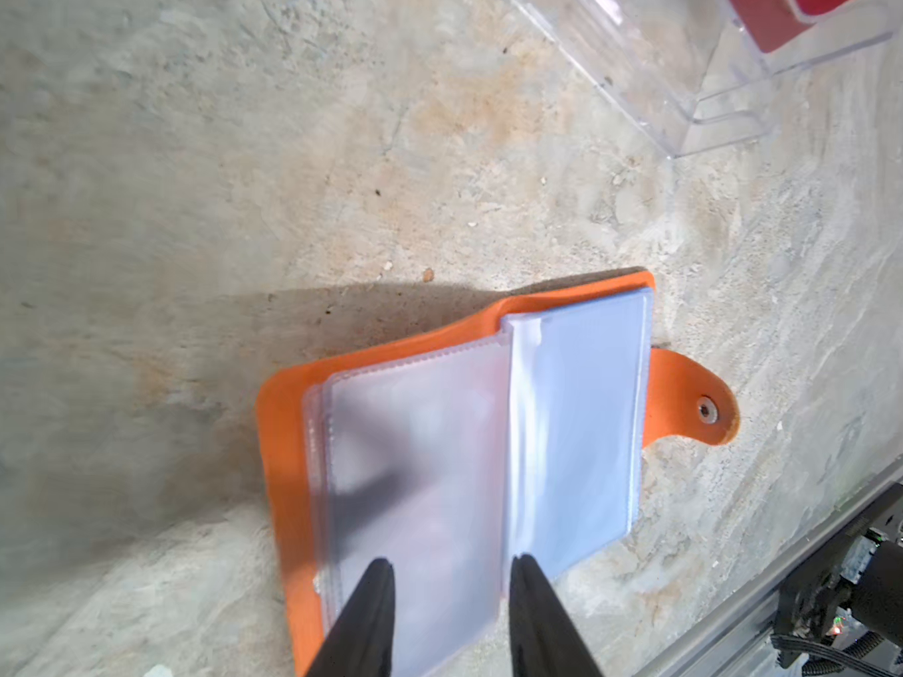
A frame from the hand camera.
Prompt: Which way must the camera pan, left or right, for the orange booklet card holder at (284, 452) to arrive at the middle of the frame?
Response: left

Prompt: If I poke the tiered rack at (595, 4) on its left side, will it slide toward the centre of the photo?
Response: no

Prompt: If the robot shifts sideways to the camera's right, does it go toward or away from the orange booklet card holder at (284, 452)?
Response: away from

